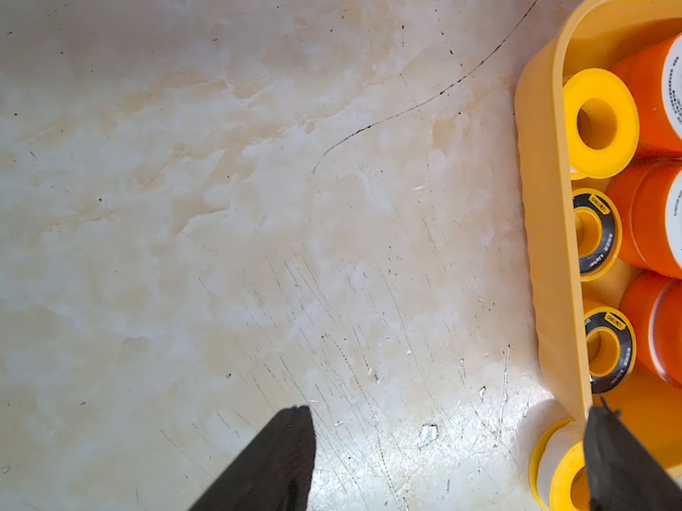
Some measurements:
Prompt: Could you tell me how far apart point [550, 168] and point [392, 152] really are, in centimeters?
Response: I get 8.8 centimeters.

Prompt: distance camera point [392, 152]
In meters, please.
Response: About 0.237 meters.

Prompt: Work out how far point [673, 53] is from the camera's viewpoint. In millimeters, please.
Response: The depth is 194 millimeters.

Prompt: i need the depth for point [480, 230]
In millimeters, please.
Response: The depth is 248 millimeters.

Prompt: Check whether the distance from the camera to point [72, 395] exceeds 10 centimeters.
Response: Yes.

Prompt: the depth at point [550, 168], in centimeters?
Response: The depth is 19.0 centimeters.

